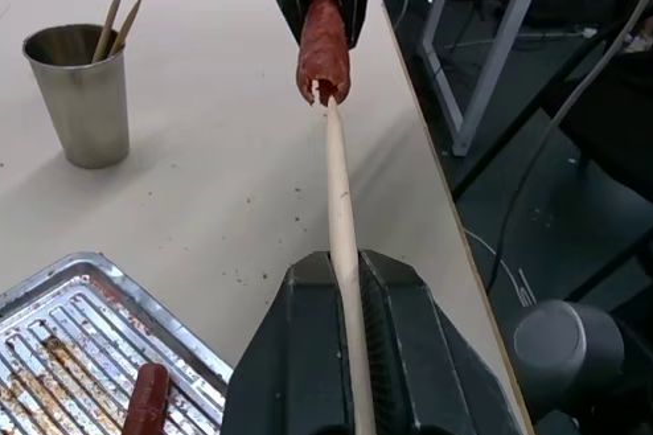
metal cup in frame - YES.
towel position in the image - No towel in this image.
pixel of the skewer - column 339, row 180
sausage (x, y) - column 323, row 37
